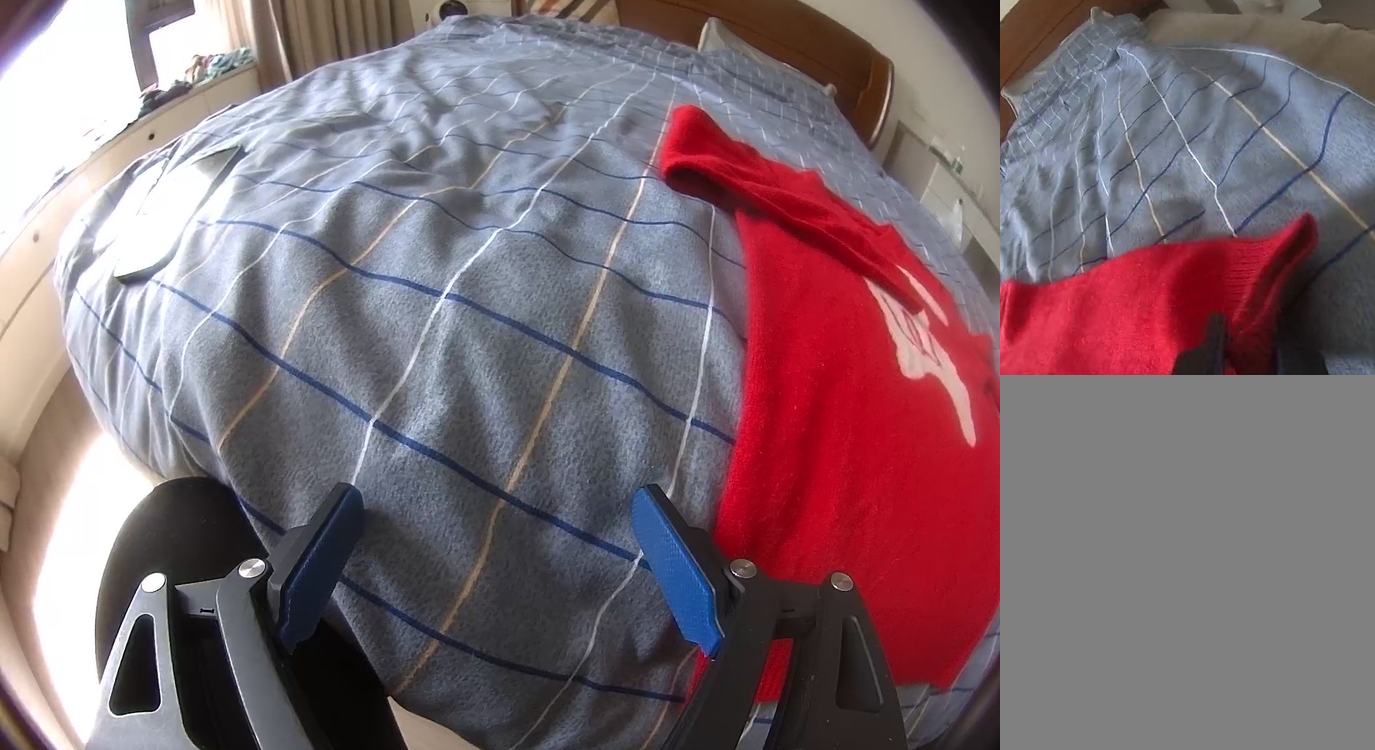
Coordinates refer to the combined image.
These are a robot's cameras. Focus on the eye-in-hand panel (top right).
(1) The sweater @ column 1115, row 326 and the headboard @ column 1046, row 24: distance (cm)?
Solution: The distance is about 176.4 centimeters.
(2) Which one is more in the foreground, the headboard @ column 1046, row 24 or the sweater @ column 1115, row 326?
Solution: The sweater is closer.
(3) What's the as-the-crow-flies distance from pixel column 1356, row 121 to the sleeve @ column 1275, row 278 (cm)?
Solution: Estimated: 7.9 centimeters.
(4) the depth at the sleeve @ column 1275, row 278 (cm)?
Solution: About 11.6 centimeters from the camera.
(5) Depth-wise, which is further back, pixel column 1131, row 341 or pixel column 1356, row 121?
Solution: I think pixel column 1131, row 341.
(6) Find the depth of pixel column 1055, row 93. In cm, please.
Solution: Looks like 128.3 centimeters.
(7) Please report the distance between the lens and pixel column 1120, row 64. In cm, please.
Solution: Close to 72.1 centimeters.
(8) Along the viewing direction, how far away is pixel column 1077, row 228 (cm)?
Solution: 32.8 centimeters or so.
